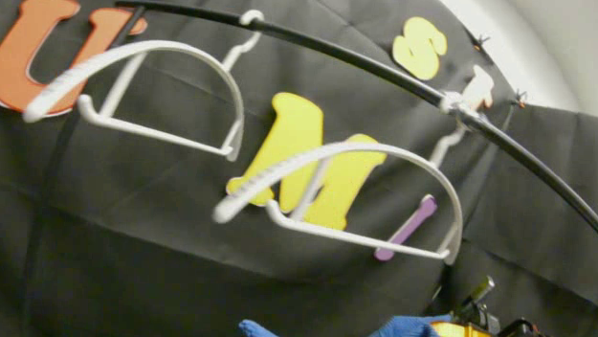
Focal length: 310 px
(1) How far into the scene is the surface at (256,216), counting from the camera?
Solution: Roughly 64.9 cm.
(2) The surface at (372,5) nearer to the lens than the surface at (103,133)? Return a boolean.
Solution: False
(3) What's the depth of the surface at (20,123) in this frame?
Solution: Roughly 38.9 cm.
